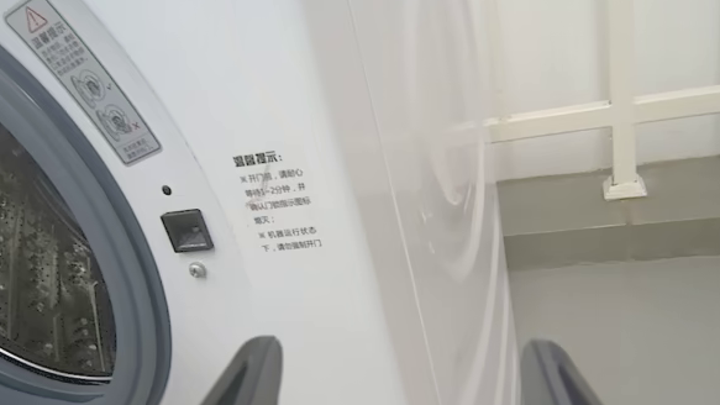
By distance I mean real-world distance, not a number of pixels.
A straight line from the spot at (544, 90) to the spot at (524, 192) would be 20 centimetres long.
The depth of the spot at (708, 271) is 93 centimetres.
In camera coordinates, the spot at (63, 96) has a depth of 28 centimetres.
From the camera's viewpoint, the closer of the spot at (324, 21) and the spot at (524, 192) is the spot at (324, 21).
